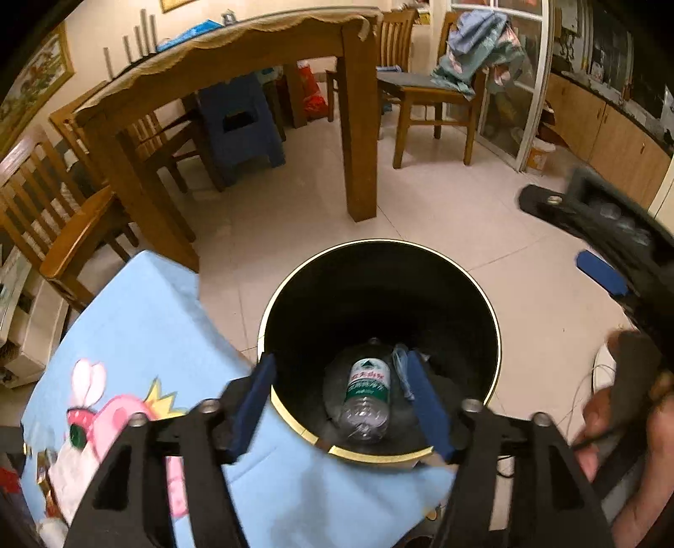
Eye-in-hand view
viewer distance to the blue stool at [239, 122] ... 1030 mm
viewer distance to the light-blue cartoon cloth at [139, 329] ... 215 mm
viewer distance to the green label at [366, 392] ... 301 mm
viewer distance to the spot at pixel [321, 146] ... 1364 mm
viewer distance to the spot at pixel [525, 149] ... 988 mm
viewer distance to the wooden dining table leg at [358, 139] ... 656 mm
